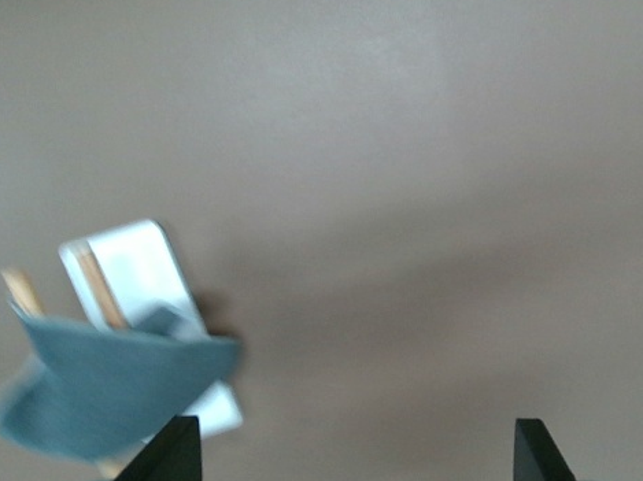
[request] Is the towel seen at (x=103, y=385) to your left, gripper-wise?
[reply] Yes
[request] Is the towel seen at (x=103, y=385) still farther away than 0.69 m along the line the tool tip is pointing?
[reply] No
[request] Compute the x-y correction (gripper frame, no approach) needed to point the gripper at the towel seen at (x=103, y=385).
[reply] Left: 0.243 m; down: 0.101 m
